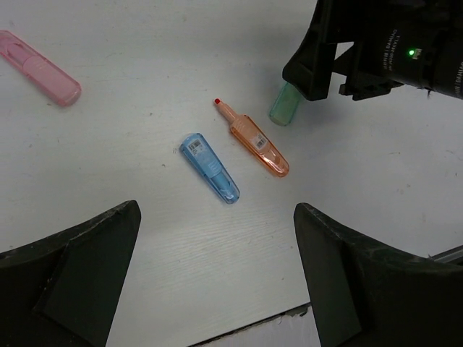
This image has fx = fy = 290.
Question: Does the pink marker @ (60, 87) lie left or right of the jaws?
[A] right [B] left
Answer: [B] left

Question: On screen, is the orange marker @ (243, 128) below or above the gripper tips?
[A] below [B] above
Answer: [B] above

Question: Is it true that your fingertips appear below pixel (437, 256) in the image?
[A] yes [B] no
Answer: [B] no

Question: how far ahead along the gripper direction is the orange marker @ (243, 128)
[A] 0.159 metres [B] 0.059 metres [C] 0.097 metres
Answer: [A] 0.159 metres

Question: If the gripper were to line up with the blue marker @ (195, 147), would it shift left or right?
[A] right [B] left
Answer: [B] left

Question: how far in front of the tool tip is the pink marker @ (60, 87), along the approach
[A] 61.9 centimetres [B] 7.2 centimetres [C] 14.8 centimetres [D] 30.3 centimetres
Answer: [C] 14.8 centimetres

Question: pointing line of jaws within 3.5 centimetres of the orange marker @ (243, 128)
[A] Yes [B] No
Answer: [B] No

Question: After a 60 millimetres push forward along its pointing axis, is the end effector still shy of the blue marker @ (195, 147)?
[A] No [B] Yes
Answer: [B] Yes

